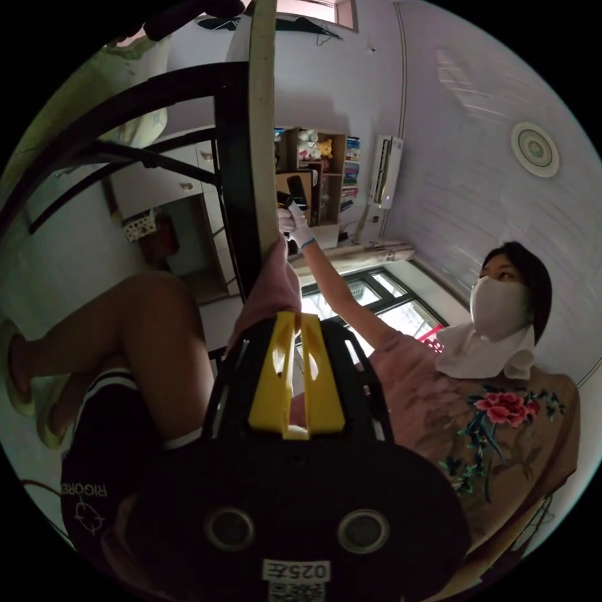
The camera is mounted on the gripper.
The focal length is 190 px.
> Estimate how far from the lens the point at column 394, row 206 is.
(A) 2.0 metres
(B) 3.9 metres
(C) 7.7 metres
(A) 2.0 metres
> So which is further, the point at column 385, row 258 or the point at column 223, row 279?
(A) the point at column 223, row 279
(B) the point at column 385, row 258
(B) the point at column 385, row 258
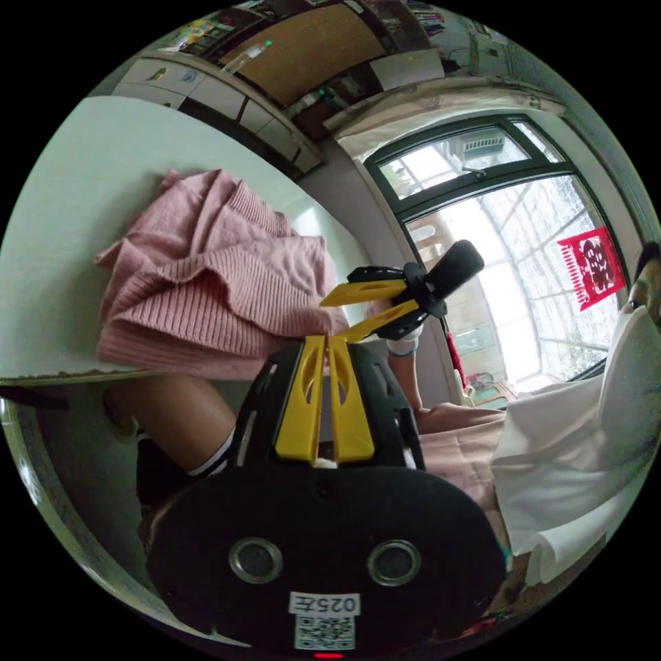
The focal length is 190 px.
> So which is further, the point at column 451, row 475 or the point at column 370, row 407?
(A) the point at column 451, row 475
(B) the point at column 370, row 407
(A) the point at column 451, row 475
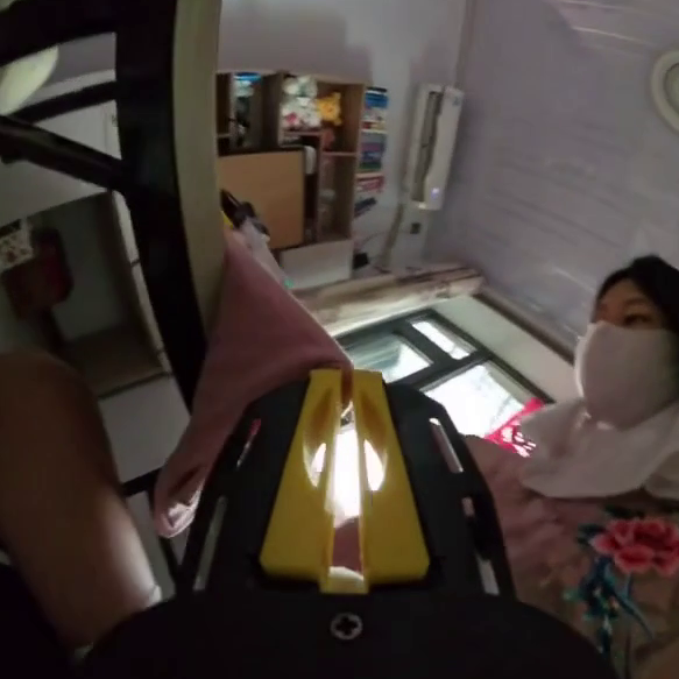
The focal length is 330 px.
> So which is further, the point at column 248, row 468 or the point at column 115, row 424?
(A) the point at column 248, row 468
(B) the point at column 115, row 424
(B) the point at column 115, row 424
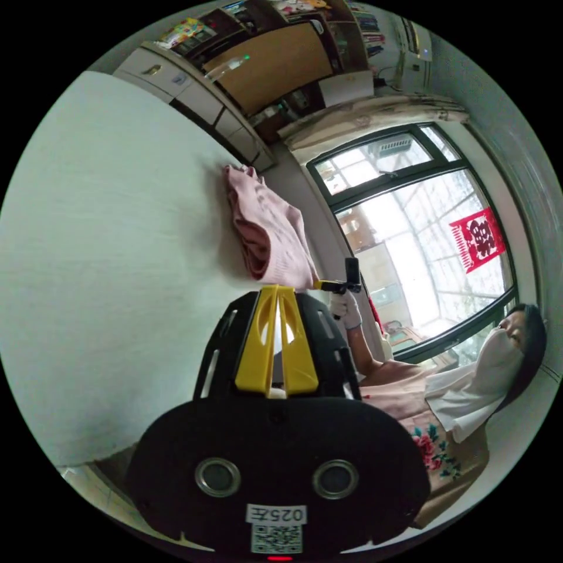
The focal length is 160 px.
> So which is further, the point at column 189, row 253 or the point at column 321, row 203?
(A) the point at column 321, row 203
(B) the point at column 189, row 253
(A) the point at column 321, row 203
